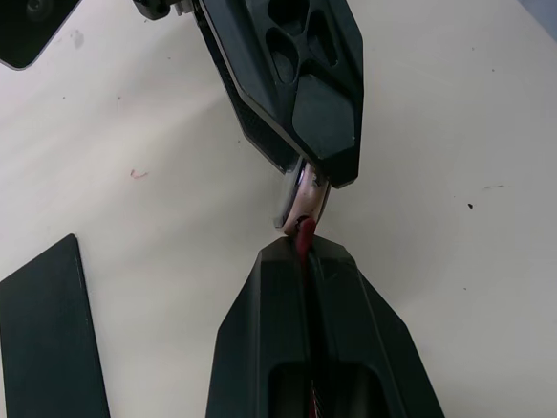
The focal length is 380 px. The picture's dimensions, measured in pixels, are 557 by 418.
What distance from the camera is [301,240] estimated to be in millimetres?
89

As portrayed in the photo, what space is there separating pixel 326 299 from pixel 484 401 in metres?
0.08

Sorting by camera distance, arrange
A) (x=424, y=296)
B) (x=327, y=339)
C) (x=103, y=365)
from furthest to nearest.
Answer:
(x=103, y=365) → (x=424, y=296) → (x=327, y=339)

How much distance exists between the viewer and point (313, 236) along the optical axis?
9.2 cm

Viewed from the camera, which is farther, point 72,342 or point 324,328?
point 72,342

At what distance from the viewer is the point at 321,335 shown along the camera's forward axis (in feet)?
0.21

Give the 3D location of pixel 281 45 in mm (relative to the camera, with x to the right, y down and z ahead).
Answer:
(0, -33, 76)

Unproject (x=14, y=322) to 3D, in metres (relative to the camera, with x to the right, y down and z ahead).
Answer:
(-0.141, 0.061, 0.193)

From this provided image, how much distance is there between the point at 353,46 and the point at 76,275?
0.571ft

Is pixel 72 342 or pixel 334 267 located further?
pixel 72 342

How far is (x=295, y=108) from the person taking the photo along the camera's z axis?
0.245 feet

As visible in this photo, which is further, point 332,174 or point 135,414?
point 135,414

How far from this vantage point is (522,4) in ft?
0.50

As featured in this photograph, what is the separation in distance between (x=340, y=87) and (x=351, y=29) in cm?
1.4

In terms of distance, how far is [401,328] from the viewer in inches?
2.65

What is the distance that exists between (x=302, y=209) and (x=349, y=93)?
0.03 m

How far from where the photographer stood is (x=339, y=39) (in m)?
0.08

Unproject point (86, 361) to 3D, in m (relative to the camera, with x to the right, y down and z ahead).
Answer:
(-0.087, 0.069, 0.165)

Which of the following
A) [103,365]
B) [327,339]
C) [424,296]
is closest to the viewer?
[327,339]

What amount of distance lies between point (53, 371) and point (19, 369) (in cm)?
2.6

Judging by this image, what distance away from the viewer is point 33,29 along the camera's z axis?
10.2 centimetres

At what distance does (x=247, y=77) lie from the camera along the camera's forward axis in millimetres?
74
